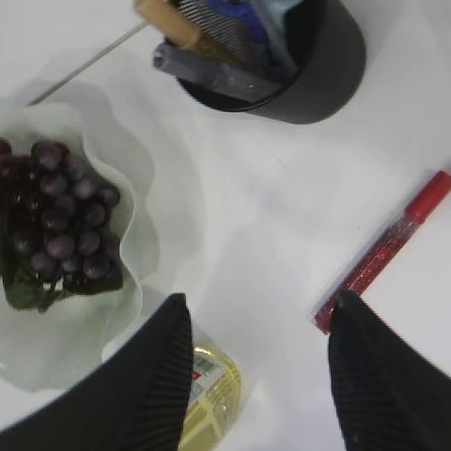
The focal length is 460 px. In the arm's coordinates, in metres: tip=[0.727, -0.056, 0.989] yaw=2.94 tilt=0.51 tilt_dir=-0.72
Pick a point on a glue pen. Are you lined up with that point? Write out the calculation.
Glue pen: at (386, 248)
Going straight down, the gripper lands at: (385, 198)
Gap right in the image ≈ 0.003 m
Gap up in the image ≈ -0.030 m
Image right, in the arm's axes = (cos(yaw), sin(yaw)) = (cos(2.94), sin(2.94)) = (-0.980, 0.200)
Image up, in the arm's axes = (-sin(yaw), cos(yaw)) = (-0.200, -0.980)
Move = gap right * image right + gap up * image up = 0.003 * (-0.980, 0.200) + (-0.030) * (-0.200, -0.980) = (0.003, 0.030) m
Goal = tip + move = (0.727, -0.056) + (0.003, 0.030) = (0.730, -0.026) m
Distance to move = sqrt(0.003^2 + 0.030^2) = 0.030 m
Lined up (within 0.02 m)? 0.030 >= 0.02, so no
